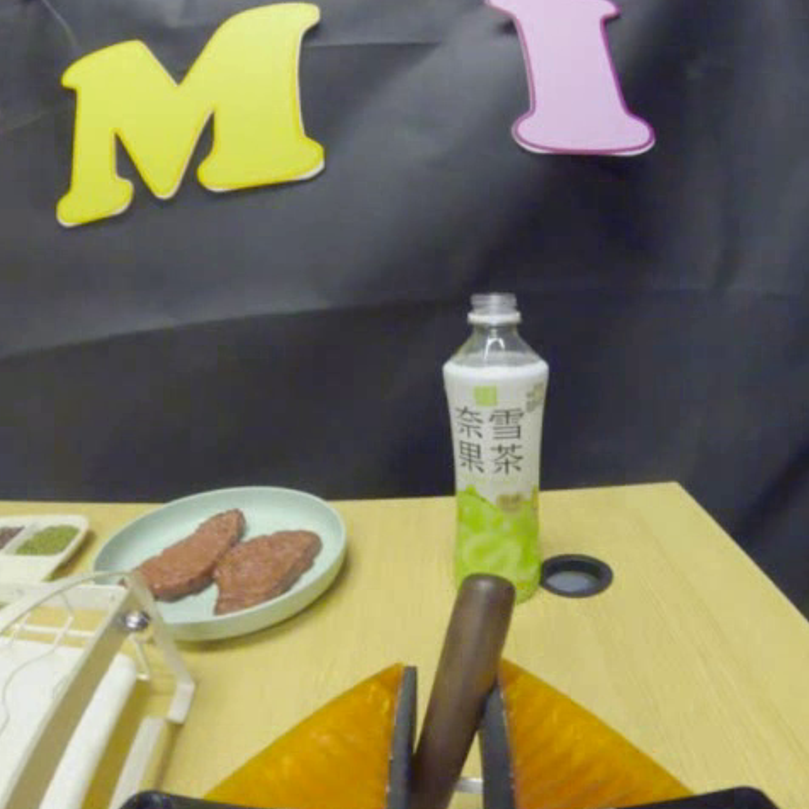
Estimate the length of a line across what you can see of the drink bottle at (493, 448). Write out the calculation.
True size ~ 4.8 cm
Edges: (452, 448), (541, 448)
Apparent size = 541 - 452 = 89 px
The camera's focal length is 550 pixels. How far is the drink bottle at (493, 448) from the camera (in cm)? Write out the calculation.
Distance = focal length * true size / apparent size = 550 * 4.8 / 89 = 29.7 cm
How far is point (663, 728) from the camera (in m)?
0.225
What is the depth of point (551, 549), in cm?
41.1
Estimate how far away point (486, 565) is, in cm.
32.3
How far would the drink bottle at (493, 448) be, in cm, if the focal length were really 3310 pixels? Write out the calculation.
Distance = focal length * true size / apparent size = 3310 * 4.8 / 89 = 178.5 cm
